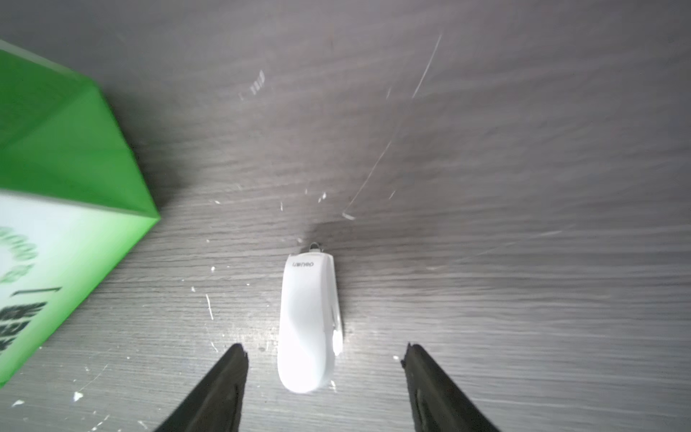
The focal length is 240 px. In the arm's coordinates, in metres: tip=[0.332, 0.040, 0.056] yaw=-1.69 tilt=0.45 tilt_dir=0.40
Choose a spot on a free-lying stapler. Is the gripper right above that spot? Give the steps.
Free-lying stapler: at (306, 326)
Going straight down, the gripper lands at: (353, 305)
Offset right in the image: about -0.015 m
Offset up in the image: about 0.003 m
Image right, in the arm's axes = (cos(yaw), sin(yaw)) = (cos(-1.69), sin(-1.69)) = (-0.119, -0.993)
Image up, in the arm's axes = (-sin(yaw), cos(yaw)) = (0.993, -0.119)
Move = offset right * image right + offset up * image up = -0.015 * (-0.119, -0.993) + 0.003 * (0.993, -0.119) = (0.005, 0.015) m
Goal = tip + move = (0.332, 0.040) + (0.005, 0.015) = (0.337, 0.055) m
Distance to move = sqrt(0.005^2 + 0.015^2) = 0.016 m
Lined up (within 0.02 m)? 0.016 < 0.02, so yes
